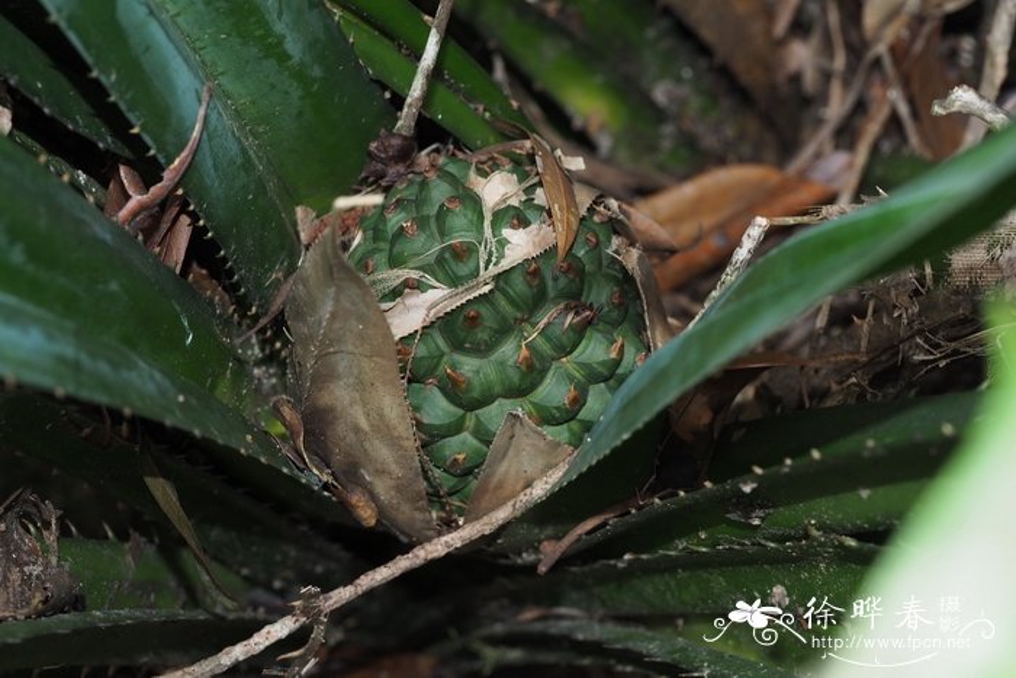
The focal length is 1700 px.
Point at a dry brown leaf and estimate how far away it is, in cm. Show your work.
Pixel: (353, 389)
Endpoints: (309, 250), (399, 532)
Size in the image = √((399 - 309)² + (532 - 250)²) = 296 px
Actual size ≈ 8.3 cm
Distance from the camera = focal length × actual size / size in the image = 1700 × 8.3 / 296 = 47.7 cm
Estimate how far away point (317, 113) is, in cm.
51.2
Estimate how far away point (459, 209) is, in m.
0.501
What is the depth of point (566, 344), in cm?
49.5
